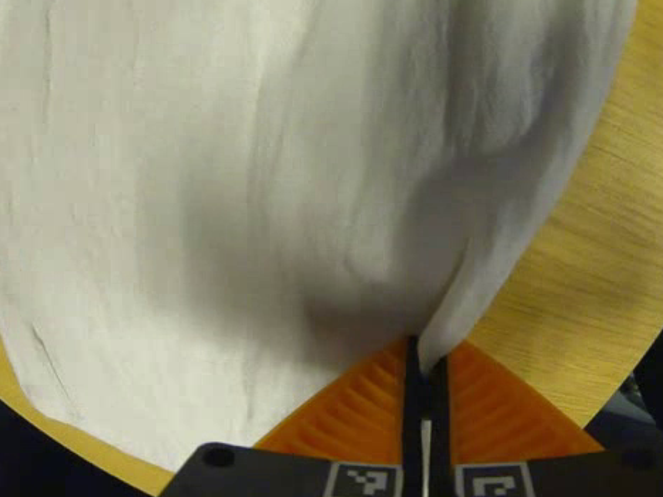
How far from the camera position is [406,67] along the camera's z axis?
111 millimetres

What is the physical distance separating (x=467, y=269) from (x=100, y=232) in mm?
136

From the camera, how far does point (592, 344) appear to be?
138mm

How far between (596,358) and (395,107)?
0.122 meters

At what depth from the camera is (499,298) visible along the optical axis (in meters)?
0.137

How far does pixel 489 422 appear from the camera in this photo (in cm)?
9.6

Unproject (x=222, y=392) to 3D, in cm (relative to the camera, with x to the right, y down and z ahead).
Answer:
(-4.8, 7.1, 18.2)

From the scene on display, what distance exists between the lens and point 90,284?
177 millimetres

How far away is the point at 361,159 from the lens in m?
0.125

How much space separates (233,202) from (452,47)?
84 mm

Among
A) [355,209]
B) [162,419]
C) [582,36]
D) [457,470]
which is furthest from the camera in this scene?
[162,419]

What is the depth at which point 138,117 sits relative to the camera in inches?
5.48

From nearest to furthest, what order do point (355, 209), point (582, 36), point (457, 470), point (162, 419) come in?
point (457, 470) → point (582, 36) → point (355, 209) → point (162, 419)

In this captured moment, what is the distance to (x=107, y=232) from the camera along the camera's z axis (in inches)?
6.39

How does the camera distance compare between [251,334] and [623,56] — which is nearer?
[623,56]

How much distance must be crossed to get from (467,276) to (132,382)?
0.166 m

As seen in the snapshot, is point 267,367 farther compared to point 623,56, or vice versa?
point 267,367

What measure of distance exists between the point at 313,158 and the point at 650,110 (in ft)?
0.332

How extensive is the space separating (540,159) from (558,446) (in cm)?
8.5

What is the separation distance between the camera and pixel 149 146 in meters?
0.143

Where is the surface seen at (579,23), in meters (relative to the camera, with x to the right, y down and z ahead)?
(0.065, -0.066, 0.092)

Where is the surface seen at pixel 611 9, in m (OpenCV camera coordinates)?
(0.073, -0.071, 0.088)

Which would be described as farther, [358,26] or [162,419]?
[162,419]
